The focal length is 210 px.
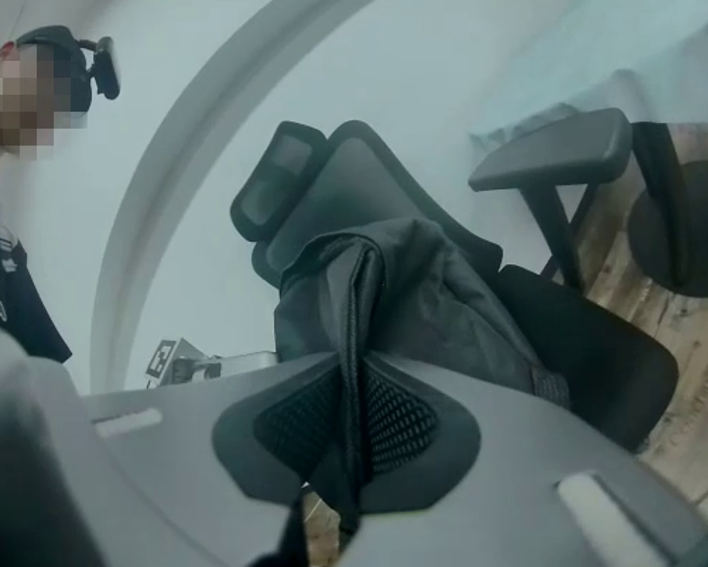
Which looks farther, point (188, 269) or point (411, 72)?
point (188, 269)

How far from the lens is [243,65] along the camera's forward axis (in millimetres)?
470

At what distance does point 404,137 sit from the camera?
21.95 inches

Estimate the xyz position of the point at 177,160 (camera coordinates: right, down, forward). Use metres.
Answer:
(-0.658, -0.428, 0.572)

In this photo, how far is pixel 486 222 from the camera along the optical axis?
0.653 m

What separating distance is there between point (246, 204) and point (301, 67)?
0.520 metres

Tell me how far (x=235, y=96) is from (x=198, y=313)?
2.676 feet

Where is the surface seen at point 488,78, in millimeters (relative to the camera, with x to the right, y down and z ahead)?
(491, -720, 478)

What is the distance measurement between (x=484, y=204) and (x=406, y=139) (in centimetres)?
34.7

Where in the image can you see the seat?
(595,349)

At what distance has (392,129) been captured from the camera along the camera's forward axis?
55.1 centimetres

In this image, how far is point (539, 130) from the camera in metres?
0.170

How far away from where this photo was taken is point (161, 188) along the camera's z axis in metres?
0.600

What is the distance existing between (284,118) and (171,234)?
1.959 feet

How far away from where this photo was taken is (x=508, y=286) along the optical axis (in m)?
0.456

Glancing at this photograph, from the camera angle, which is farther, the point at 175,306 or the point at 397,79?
the point at 175,306

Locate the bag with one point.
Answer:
(354, 318)

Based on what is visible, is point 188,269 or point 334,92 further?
point 188,269

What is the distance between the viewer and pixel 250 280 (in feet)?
2.265
